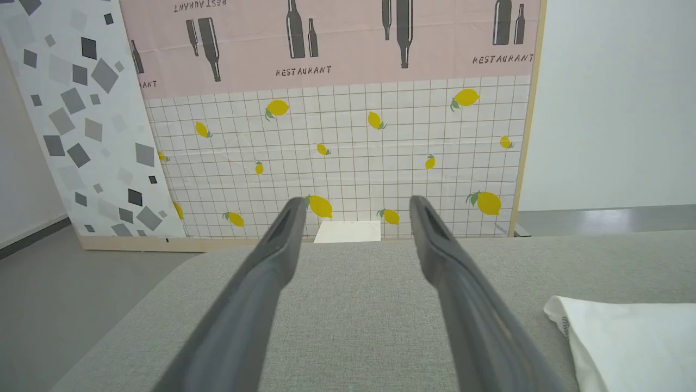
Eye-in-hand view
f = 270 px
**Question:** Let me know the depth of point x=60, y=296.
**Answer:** 94.6 centimetres or so.

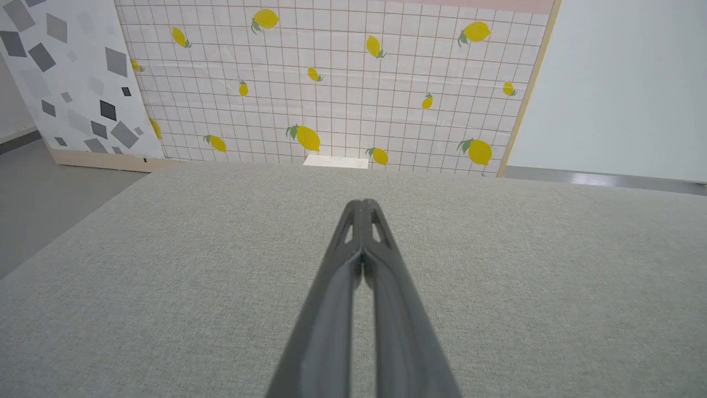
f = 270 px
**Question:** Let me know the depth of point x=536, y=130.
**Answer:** 106.2 centimetres or so.

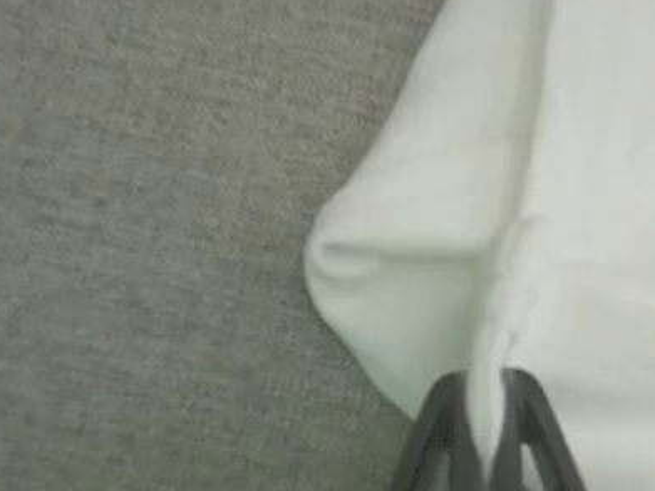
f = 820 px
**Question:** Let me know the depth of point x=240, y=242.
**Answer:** 16.4 centimetres or so.

